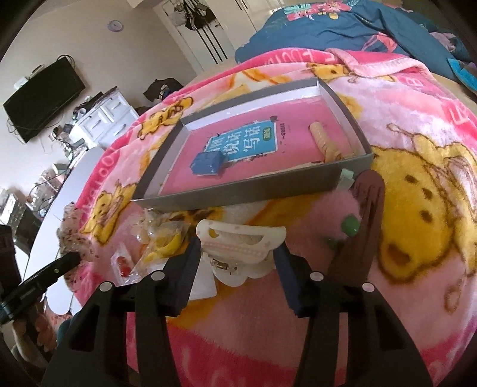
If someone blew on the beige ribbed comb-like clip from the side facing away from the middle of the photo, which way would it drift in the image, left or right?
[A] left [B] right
[A]
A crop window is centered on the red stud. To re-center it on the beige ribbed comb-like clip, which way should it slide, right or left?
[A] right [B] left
[A]
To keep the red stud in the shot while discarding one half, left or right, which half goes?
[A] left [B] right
[B]
